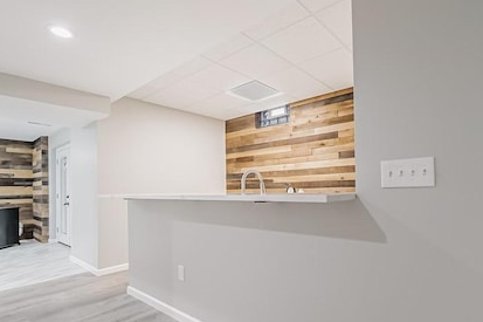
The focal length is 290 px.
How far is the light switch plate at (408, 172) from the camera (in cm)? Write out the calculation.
Opposite edges: (381, 173), (435, 171)
Actual size ≈ 25.6 cm
Size in pixels = √((435 − 381)² + (173 − 171)²) = 54 px
Distance = focal length × actual size / size in pixels = 290 × 25.6 / 54 = 137.5 cm
